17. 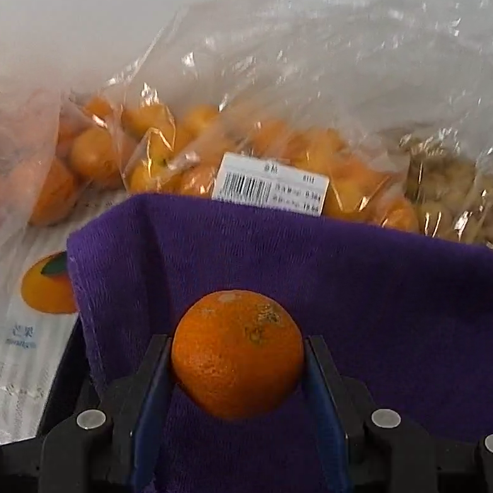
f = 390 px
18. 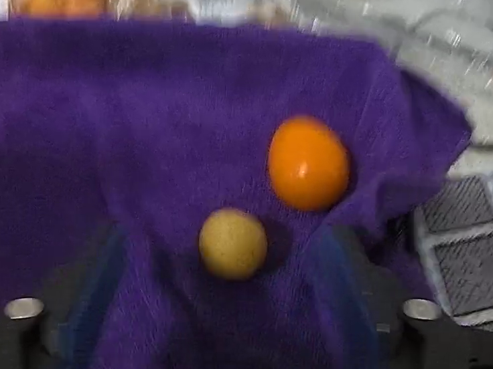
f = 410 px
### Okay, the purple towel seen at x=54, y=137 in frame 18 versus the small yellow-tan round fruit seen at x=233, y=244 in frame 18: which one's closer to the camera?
small yellow-tan round fruit

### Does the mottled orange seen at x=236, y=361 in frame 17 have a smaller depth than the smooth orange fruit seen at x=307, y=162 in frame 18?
Yes.

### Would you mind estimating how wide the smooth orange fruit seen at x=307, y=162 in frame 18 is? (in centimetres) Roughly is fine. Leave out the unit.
3

